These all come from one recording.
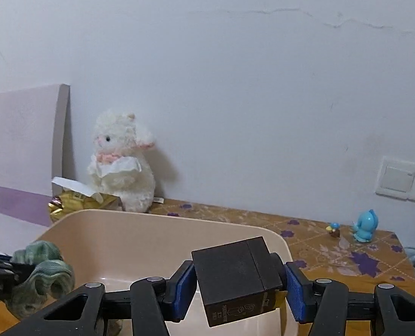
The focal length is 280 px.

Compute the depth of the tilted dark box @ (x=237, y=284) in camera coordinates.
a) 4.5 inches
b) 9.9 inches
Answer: a)
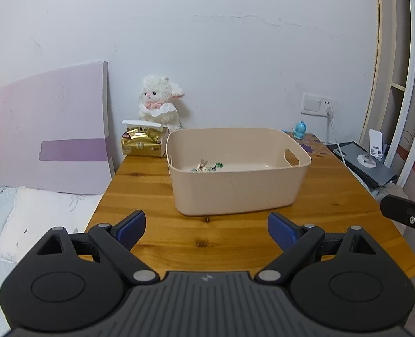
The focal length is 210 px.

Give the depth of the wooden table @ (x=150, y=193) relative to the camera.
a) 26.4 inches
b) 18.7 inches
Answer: b)
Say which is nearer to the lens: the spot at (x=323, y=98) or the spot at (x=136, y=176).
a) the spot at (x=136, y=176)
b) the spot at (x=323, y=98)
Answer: a)
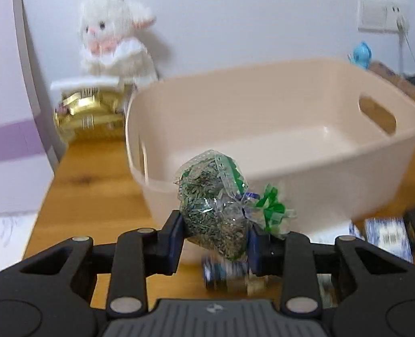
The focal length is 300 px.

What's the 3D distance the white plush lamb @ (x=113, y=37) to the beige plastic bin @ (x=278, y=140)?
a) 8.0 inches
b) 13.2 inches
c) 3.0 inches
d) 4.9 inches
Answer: b)
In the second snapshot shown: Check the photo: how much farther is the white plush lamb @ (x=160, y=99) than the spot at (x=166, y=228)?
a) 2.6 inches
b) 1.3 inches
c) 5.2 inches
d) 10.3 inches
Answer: d)
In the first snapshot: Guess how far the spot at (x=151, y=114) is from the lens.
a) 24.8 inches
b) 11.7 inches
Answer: a)
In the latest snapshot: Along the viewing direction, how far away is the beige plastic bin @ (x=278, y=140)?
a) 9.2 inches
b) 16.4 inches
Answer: b)
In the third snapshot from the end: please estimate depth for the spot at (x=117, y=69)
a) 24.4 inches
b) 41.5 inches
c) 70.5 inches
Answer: a)
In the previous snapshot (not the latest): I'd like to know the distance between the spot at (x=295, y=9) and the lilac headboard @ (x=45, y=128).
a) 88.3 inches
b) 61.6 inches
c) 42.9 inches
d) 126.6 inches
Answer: c)
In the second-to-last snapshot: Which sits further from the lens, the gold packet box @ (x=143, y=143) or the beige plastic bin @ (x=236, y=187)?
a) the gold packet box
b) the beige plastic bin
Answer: a)
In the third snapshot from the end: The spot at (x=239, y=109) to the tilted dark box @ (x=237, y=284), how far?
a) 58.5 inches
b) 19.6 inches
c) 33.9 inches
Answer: b)
